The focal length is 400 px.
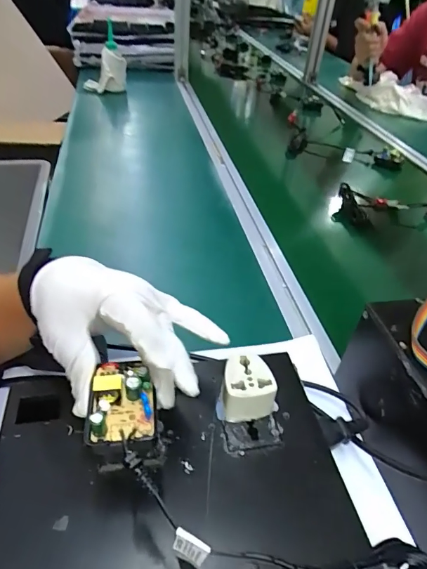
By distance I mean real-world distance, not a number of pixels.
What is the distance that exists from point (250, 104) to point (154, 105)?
44.9 centimetres

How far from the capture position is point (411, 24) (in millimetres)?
1181

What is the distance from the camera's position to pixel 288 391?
321 millimetres

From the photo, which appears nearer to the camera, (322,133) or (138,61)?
(322,133)

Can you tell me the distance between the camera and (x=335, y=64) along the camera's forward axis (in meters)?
1.952

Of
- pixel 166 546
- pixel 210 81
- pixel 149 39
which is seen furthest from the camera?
pixel 210 81

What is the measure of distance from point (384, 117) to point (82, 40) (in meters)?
1.012

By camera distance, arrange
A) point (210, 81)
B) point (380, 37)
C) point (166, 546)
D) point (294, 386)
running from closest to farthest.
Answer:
1. point (166, 546)
2. point (294, 386)
3. point (380, 37)
4. point (210, 81)

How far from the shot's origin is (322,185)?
109.8 centimetres

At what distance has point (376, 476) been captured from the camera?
0.340 m

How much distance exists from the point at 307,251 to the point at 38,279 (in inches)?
63.64

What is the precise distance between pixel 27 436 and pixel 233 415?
0.483 ft

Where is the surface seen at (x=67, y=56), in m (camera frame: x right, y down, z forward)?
(-0.514, -0.800, 1.400)

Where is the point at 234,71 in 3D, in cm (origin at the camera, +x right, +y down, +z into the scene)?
(8.5, -84.8, 158.6)

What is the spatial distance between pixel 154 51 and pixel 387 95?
2.660 feet

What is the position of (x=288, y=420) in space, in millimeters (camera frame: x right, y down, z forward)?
(57, 103, 302)

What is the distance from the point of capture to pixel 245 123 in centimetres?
162.6

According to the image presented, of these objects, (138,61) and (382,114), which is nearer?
(382,114)

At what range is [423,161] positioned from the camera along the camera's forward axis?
84.1 centimetres

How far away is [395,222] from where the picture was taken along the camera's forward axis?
0.770 meters

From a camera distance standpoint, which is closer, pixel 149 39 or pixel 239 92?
pixel 149 39

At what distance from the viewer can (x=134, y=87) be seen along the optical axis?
4.172 ft
